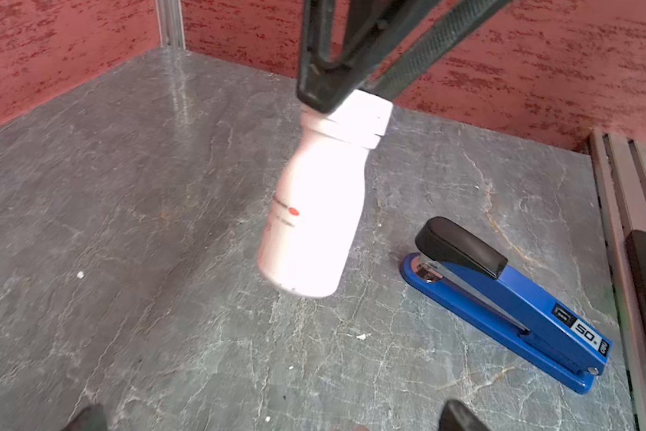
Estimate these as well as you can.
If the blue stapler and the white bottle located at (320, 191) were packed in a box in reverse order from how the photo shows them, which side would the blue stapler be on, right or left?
left
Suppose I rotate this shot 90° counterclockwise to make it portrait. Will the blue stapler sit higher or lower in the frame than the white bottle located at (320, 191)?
higher
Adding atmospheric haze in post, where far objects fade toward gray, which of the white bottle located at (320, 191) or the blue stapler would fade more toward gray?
the blue stapler
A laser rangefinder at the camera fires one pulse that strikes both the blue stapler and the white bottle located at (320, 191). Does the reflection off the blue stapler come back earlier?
no
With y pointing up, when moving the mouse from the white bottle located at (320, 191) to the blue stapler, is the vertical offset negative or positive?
negative
